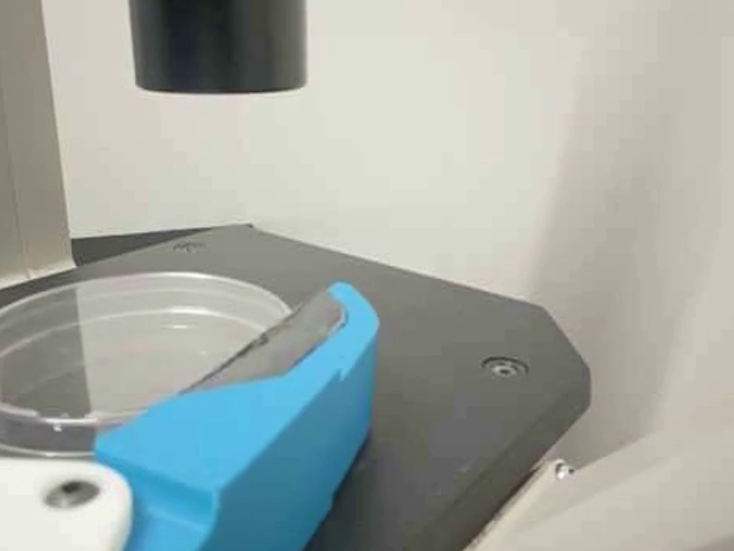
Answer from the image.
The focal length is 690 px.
Depth to the surface at (27, 150), please.
Answer:
I'd estimate 10.2 inches.
Depth to the surface at (263, 70), please.
Answer:
I'd estimate 6.7 inches.
Depth to the surface at (27, 172), please.
Answer:
I'd estimate 10.2 inches.
Depth to the surface at (244, 75), please.
Answer:
I'd estimate 6.7 inches.
Depth to the surface at (34, 155), please.
Answer:
I'd estimate 10.3 inches.
